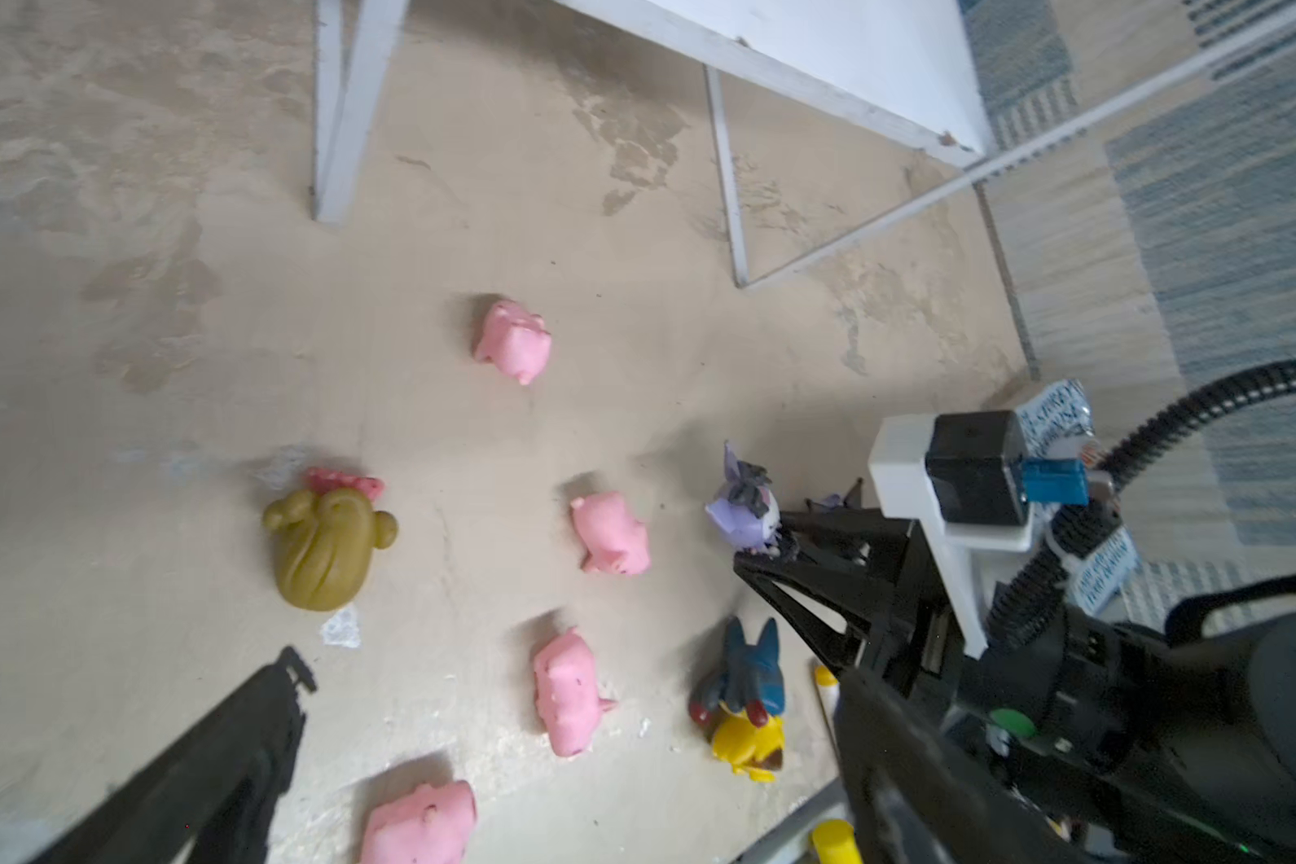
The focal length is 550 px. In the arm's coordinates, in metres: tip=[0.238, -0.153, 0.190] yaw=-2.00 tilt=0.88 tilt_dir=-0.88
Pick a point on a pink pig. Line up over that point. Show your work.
Pink pig: pixel (417, 830)
Going straight down, the gripper lands at: (373, 625)
Offset right in the picture ≈ 0.018 m
Offset up in the picture ≈ -0.069 m
Picture right, in the arm's axes = (cos(yaw), sin(yaw)) = (cos(-2.00), sin(-2.00)) = (-0.416, -0.909)
Picture up, in the arm's axes = (-sin(yaw), cos(yaw)) = (0.909, -0.416)
Move = offset right × picture right + offset up × picture up = 0.018 × (-0.416, -0.909) + (-0.069) × (0.909, -0.416) = (-0.070, 0.012) m
Target = tip + move = (0.238, -0.153) + (-0.070, 0.012) = (0.168, -0.141) m
Distance to move = √((-0.070)² + 0.012²) = 0.071 m
Lined up to begin with (within 0.02 m)? 0.071 ≥ 0.02, so no
